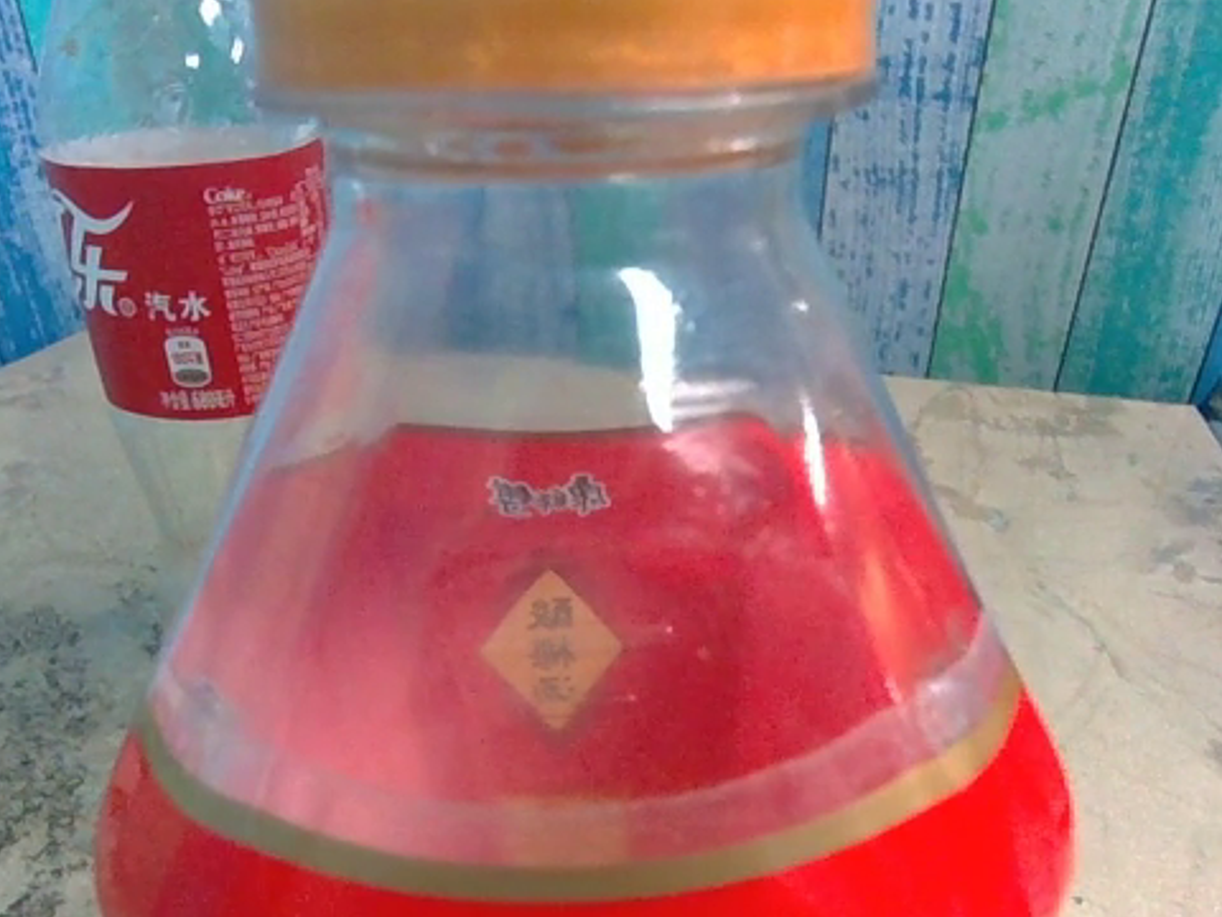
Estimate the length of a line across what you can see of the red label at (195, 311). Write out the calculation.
Real size ≈ 6.2 cm
Edges: (185, 166), (204, 418)
Size in pixels = √((204 − 185)² + (418 − 166)²) = 253 px
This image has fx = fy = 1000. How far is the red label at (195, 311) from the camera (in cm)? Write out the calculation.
Depth = focal length × real size ÷ size in pixels = 1000 × 6.2 ÷ 253 = 24.5 cm
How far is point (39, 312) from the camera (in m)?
0.656
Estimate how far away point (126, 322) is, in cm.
25.4
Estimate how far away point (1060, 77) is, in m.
0.555
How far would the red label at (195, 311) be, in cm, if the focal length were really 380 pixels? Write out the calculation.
Depth = focal length × real size ÷ size in pixels = 380 × 6.2 ÷ 253 = 9.3 cm
